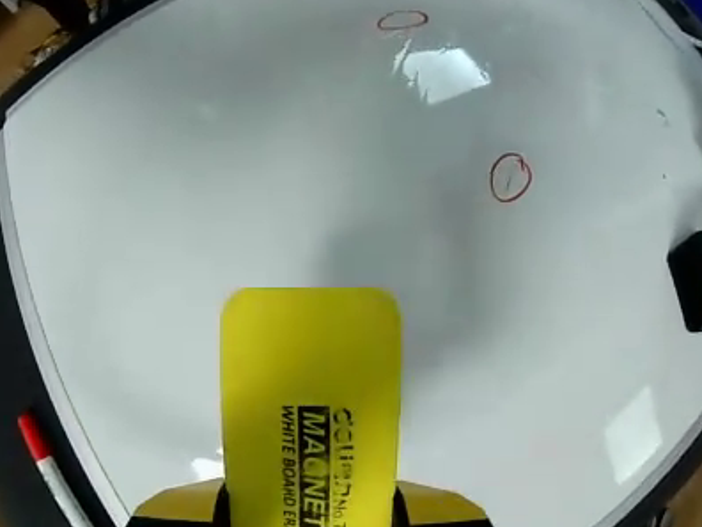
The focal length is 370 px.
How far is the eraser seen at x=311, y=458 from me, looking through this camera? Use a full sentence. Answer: The depth of the eraser seen at x=311, y=458 is 8.2 centimetres.
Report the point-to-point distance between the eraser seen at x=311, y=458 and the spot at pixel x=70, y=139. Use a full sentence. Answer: A straight line from the eraser seen at x=311, y=458 to the spot at pixel x=70, y=139 would be 30.2 centimetres long.
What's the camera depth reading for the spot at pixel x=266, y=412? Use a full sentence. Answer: The scene depth at the spot at pixel x=266, y=412 is 8.4 centimetres.
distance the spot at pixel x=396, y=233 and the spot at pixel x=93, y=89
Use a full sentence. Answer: The distance from the spot at pixel x=396, y=233 to the spot at pixel x=93, y=89 is 27.7 centimetres.
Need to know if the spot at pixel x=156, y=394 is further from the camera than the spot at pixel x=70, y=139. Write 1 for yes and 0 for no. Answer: 0
